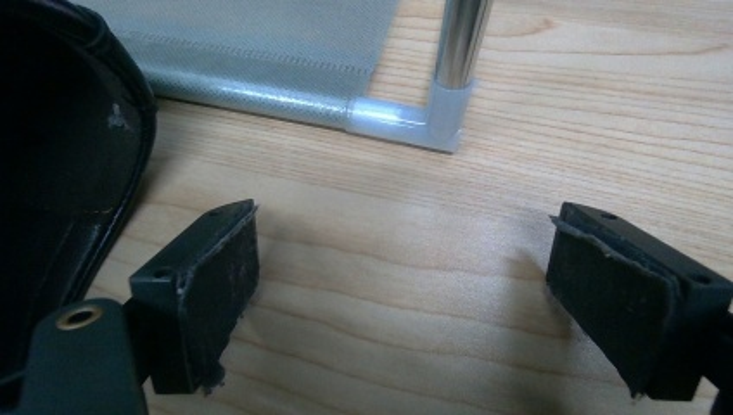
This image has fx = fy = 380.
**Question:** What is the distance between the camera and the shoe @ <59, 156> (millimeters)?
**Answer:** 111 millimeters

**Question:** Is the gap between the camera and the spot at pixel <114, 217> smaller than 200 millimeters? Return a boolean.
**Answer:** True

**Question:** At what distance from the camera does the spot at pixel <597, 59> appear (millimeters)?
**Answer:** 144 millimeters

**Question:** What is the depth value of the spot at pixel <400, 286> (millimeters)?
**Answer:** 104 millimeters

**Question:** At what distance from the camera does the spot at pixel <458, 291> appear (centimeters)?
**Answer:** 10.3 centimeters

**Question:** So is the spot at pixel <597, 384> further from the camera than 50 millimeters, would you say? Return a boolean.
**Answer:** True

